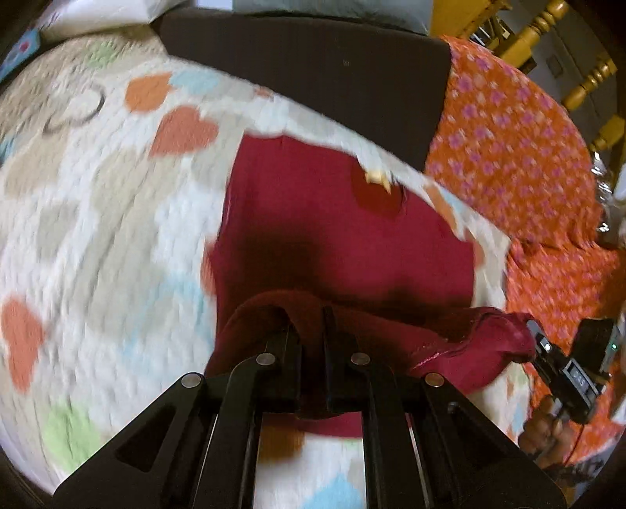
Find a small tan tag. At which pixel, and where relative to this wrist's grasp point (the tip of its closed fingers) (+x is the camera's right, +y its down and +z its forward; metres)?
(375,176), offset (0.097, -0.154, 0.206)

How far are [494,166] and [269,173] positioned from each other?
0.48 meters

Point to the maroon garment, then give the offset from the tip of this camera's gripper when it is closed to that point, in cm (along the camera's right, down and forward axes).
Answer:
(333, 219), offset (2.5, -7.6, 13.3)

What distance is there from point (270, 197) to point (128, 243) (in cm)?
15.3

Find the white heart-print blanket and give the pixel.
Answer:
[98,219]

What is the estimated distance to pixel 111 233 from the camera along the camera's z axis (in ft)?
0.59

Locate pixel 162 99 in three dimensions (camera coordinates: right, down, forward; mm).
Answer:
(-209, -221, 238)

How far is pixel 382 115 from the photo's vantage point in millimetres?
376

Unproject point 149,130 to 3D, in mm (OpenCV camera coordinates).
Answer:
(-201, -158, 222)

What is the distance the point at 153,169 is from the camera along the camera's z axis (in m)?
0.22

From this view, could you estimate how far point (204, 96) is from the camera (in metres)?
0.27

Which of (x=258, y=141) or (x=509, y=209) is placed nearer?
(x=258, y=141)

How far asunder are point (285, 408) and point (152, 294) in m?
0.18

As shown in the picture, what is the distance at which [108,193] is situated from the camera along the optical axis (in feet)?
0.60

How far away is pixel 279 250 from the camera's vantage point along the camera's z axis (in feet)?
0.74

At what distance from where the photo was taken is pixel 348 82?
0.34 m

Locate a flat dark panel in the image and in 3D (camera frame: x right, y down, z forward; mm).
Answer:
(313, 74), at (5, -316, 333)

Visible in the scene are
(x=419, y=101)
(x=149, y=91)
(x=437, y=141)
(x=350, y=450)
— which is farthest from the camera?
(x=437, y=141)

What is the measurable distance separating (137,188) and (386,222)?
0.994 ft

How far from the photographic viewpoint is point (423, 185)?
423mm

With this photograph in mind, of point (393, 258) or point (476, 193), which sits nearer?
point (393, 258)
